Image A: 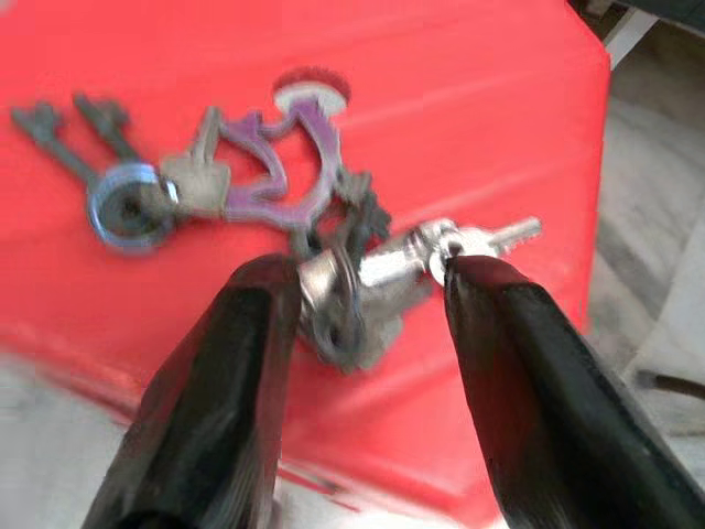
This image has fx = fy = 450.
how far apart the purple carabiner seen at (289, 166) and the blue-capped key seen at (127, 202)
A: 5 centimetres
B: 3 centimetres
A: 5 centimetres
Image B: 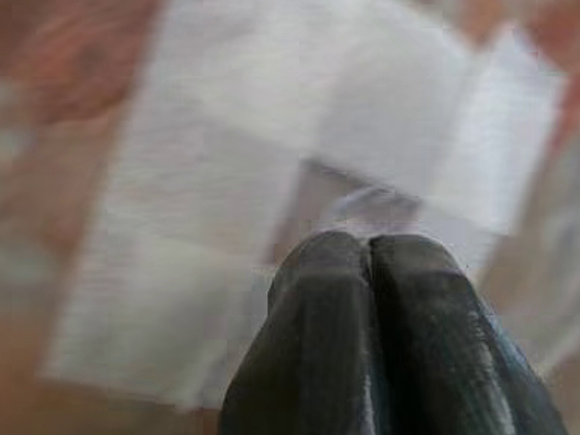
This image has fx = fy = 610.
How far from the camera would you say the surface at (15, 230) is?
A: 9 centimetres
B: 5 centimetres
A: 9 centimetres
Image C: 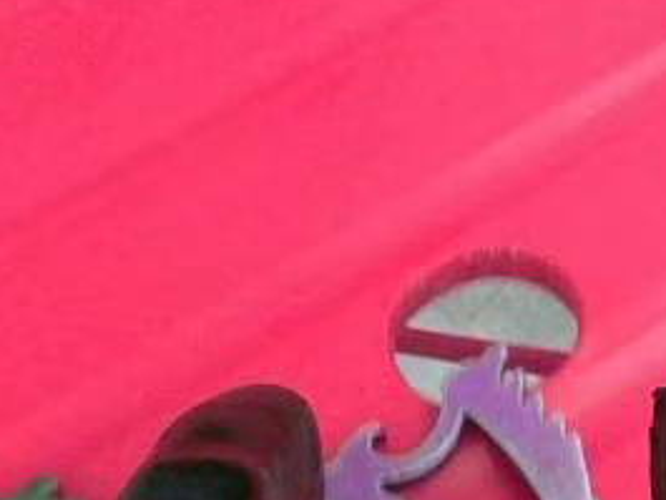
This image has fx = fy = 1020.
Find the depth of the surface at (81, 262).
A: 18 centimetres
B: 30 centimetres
A: 18 centimetres
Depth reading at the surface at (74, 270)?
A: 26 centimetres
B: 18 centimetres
B: 18 centimetres
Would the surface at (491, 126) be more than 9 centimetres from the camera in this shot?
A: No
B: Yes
B: Yes
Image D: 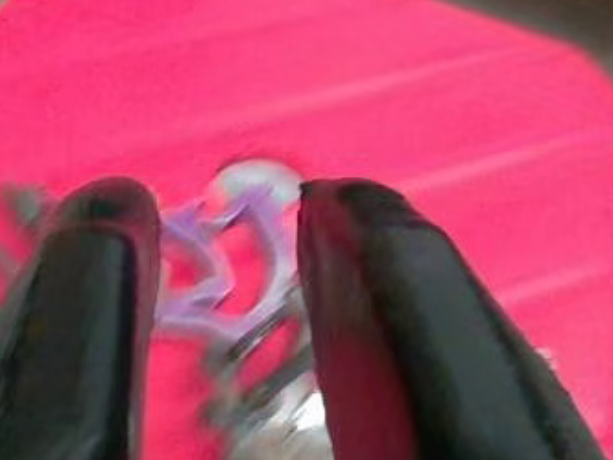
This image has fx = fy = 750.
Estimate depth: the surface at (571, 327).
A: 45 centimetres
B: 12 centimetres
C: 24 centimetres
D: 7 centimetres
C: 24 centimetres
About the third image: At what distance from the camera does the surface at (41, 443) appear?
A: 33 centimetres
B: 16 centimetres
B: 16 centimetres
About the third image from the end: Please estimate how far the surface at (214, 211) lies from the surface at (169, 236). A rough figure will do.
1 centimetre
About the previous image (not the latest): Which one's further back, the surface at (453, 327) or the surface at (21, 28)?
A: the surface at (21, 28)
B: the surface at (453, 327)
A: the surface at (21, 28)
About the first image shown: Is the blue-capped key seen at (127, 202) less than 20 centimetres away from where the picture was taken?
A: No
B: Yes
B: Yes
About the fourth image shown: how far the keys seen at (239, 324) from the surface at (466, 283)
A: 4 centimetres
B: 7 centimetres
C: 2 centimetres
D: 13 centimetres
D: 13 centimetres
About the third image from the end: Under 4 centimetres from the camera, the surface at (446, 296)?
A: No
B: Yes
A: No
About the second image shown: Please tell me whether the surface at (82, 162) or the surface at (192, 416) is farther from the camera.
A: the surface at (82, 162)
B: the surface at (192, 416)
B: the surface at (192, 416)
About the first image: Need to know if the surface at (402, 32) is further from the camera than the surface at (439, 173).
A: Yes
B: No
A: Yes
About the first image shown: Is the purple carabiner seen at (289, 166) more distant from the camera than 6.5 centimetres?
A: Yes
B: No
A: Yes
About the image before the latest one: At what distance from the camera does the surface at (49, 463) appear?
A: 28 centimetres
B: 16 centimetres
B: 16 centimetres
